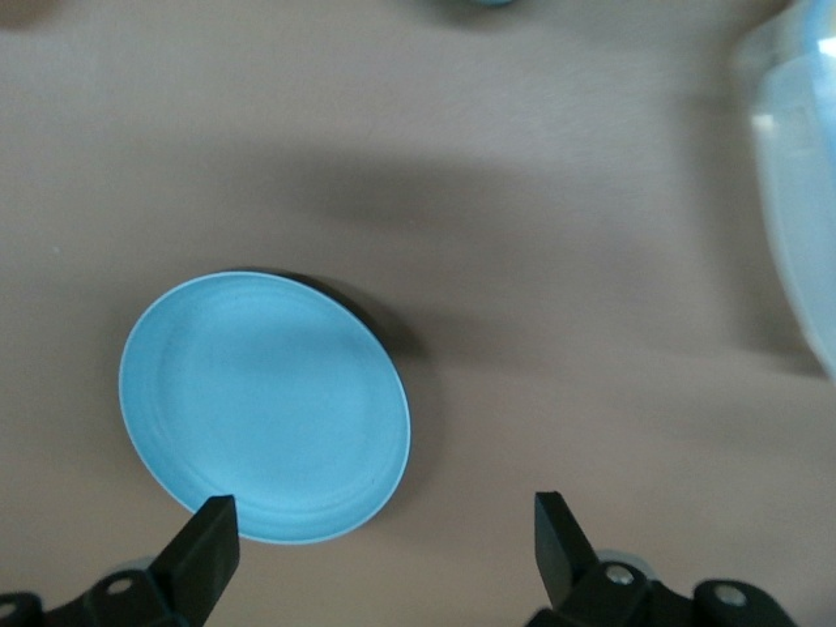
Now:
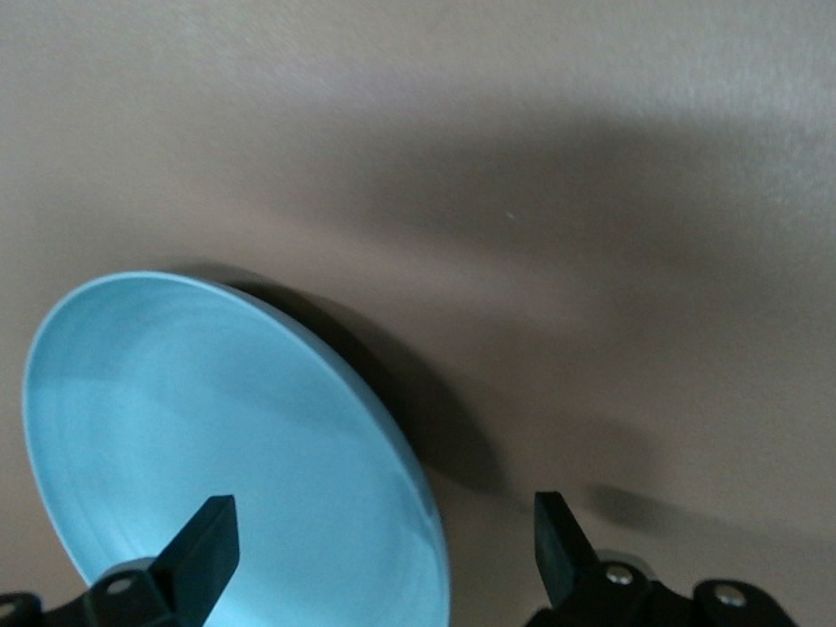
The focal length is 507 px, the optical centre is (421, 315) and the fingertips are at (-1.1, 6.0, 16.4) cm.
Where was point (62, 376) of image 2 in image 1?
[142, 372]
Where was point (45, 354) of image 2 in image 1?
[134, 357]
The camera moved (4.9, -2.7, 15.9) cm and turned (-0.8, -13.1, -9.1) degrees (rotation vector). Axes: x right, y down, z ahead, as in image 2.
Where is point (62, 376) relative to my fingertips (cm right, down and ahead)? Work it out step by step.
Same point in image 1: (142, 372)
Lens distortion: small
With the camera's turn undone = (142, 372) rotated by (0.8, 13.1, 9.1) degrees = (274, 328)
Shift in x = 274 - 62 = 212 px
Pixels from centre = 274 - 421 = -147 px
Depth = (focal length · move right - pixels from centre · move ahead) / shift = (507 · 4.9 - (-147) · 15.9) / 212 = (2484.3 - (-2337.3)) / 212 = 4821.6 / 212 = 22.7 cm
Right of the camera ≈ -16.3 cm
Down from the camera ≈ 2.8 cm
Offset = (right, down, depth) - fingertips = (-16.3, 2.8, 22.7) - (-1.1, 6.0, 16.4) = (-15.2, -3.2, 6.3) cm
Is that point where the fingertips would close? no
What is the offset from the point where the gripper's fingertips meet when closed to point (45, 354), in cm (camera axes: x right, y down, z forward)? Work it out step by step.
Same point in image 1: (134, 357)
Lens distortion: small
With the camera's turn undone = (134, 357) rotated by (0.8, 13.1, 9.1) degrees = (269, 313)
Shift in x = 269 - 45 = 224 px
Pixels from centre = 269 - 421 = -152 px
Depth = (focal length · move right - pixels from centre · move ahead) / shift = (507 · 4.9 - (-152) · 15.9) / 224 = (2484.3 - (-2416.8)) / 224 = 4901.1 / 224 = 21.9 cm
Right of the camera ≈ -16.5 cm
Down from the camera ≈ 1.7 cm
Offset = (right, down, depth) - fingertips = (-16.5, 1.7, 21.9) - (-1.1, 6.0, 16.4) = (-15.4, -4.3, 5.5) cm
Is that point where the fingertips would close? no
